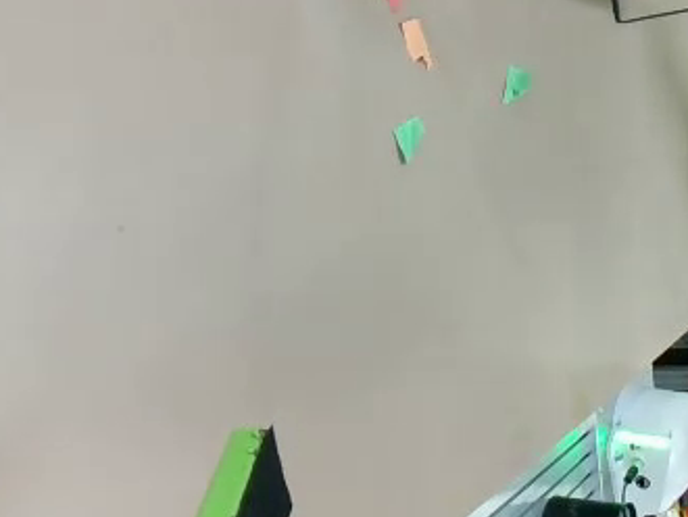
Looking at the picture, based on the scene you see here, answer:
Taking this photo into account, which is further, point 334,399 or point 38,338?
point 334,399

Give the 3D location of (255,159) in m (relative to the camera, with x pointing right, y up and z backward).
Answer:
(-0.044, 0.049, -0.371)

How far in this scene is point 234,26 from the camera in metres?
0.361

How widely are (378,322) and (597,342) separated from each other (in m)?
0.319

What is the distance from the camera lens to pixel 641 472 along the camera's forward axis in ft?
3.219

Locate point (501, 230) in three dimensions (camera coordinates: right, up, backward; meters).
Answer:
(0.116, 0.021, -0.548)

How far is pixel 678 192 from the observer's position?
2.899ft

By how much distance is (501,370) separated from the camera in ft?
1.770

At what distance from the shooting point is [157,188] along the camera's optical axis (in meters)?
0.327

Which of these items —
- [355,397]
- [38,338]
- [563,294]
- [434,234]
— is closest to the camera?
[38,338]

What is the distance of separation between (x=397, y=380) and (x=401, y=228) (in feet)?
0.301

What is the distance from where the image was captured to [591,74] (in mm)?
691

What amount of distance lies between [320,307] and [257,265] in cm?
4.9

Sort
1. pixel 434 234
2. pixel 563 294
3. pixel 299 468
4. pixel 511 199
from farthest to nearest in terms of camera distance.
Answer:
pixel 563 294, pixel 511 199, pixel 434 234, pixel 299 468

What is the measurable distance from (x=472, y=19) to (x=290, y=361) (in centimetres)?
29.6

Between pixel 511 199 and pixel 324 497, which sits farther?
pixel 511 199

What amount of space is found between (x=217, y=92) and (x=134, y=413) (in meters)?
0.153

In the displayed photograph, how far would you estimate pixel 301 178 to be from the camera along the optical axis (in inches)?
15.56

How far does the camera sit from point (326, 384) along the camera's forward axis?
0.402 metres

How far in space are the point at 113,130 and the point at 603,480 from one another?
2.907ft

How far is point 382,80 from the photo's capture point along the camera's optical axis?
1.468 ft

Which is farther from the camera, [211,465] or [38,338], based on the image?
[211,465]

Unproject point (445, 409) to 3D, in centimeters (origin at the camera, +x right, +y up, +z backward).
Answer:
(6.5, -9.9, -48.3)
